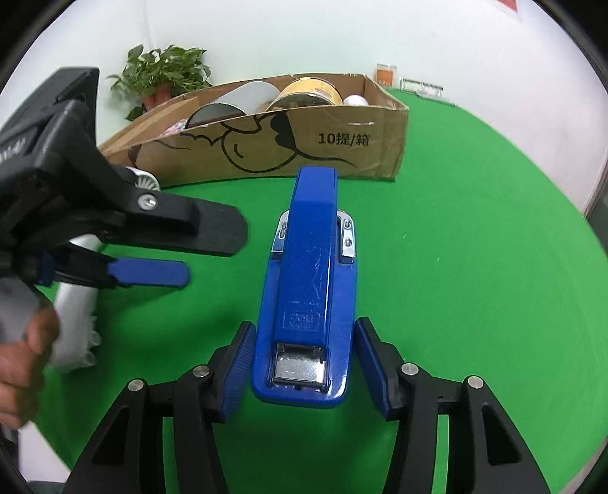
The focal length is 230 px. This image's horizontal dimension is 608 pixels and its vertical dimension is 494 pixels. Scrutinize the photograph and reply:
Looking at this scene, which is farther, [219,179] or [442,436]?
[219,179]

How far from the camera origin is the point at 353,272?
12.4 cm

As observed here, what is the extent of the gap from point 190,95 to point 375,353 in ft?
1.982

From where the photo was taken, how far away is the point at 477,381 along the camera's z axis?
63 mm

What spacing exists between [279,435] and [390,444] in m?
0.060

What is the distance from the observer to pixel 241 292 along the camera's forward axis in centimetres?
15.8

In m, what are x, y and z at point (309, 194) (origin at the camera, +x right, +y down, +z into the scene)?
(0.003, -0.040, 0.133)

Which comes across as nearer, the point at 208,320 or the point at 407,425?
the point at 407,425

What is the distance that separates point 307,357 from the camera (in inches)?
3.92

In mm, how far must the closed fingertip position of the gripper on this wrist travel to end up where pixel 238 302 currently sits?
53

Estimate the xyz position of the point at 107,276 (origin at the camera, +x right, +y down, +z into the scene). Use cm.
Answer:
(-13.3, 0.8, 11.9)

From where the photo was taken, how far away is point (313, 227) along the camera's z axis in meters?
0.120

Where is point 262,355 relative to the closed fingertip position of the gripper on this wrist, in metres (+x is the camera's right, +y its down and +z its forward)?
(-0.020, 0.005, -0.028)

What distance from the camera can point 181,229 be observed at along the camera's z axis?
7.4 cm

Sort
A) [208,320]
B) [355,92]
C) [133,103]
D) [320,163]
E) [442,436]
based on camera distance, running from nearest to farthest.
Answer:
[442,436] < [208,320] < [320,163] < [355,92] < [133,103]

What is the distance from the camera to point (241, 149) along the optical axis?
0.215m

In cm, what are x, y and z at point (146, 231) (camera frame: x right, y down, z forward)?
(-5.3, -1.1, 6.6)

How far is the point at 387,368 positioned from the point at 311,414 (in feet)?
0.195

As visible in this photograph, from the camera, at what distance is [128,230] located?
6.2 cm

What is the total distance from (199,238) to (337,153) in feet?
0.597

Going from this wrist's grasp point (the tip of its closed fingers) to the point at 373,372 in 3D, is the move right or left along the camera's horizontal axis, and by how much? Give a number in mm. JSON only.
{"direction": "right", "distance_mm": 26}

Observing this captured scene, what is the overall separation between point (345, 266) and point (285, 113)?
15.5 cm

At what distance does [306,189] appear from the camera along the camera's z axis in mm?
137

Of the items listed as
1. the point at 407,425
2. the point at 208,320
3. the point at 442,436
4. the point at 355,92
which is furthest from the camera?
the point at 355,92

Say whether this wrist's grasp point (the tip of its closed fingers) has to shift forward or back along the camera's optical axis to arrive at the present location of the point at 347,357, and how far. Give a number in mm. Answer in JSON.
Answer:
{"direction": "back", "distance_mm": 28}

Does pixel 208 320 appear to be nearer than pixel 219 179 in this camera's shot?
Yes

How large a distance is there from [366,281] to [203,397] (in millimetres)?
124
